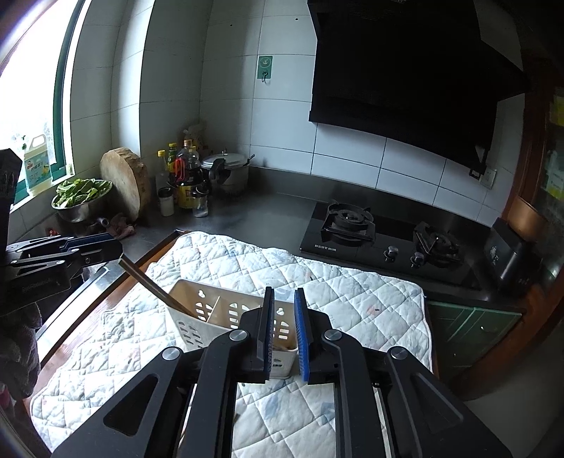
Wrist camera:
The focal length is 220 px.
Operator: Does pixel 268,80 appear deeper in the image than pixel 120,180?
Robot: yes
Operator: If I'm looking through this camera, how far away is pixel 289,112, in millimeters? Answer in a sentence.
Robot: It's 894 millimeters away.
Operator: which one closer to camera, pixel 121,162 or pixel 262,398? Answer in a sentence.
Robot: The closer one is pixel 262,398.
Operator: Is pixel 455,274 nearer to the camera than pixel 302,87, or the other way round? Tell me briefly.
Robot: pixel 455,274
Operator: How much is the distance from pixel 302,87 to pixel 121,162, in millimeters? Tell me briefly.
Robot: Looks like 818 millimeters.
